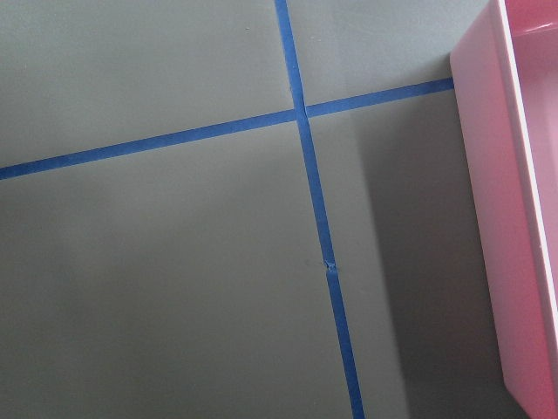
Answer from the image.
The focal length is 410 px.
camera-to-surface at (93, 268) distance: 36.0 centimetres
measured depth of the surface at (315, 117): 34.8 centimetres
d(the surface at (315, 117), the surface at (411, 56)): 9.6 centimetres
